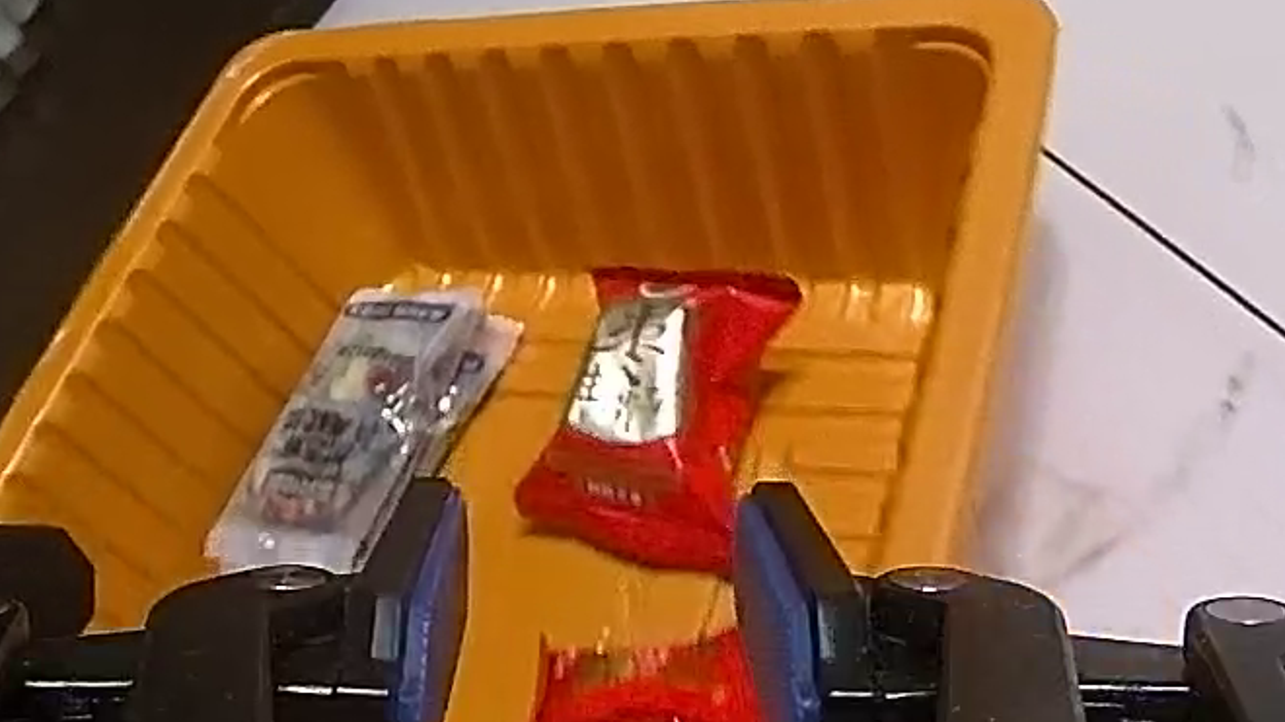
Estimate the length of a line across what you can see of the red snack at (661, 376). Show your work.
Physical size ≈ 6.2 cm
Edges: (616, 551), (688, 274)
Apparent size = √((688 - 616)² + (551 - 274)²) = 286 px
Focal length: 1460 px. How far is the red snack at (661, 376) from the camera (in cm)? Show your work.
Distance = focal length · physical size / apparent size = 1460 · 6.2 / 286 = 31.7 cm
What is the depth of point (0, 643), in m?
0.084
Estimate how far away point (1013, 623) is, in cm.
9.1
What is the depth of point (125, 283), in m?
0.336
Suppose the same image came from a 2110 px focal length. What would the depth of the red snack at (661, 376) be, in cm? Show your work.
Distance = focal length · physical size / apparent size = 2110 · 6.2 / 286 = 45.7 cm
